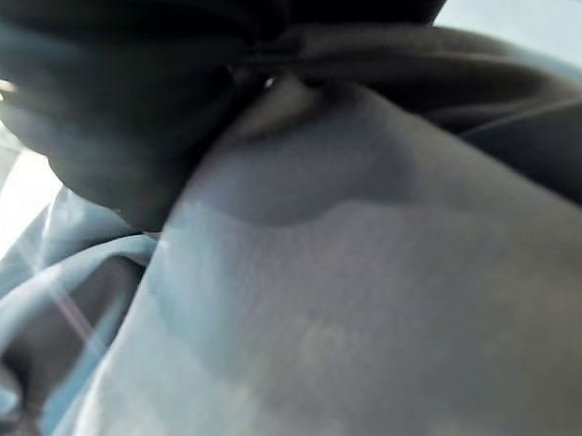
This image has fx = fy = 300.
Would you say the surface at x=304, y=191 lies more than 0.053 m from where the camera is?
Yes.
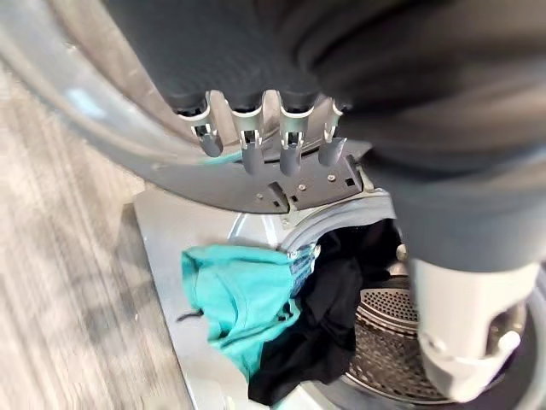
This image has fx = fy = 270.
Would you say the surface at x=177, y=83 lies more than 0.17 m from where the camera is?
No.
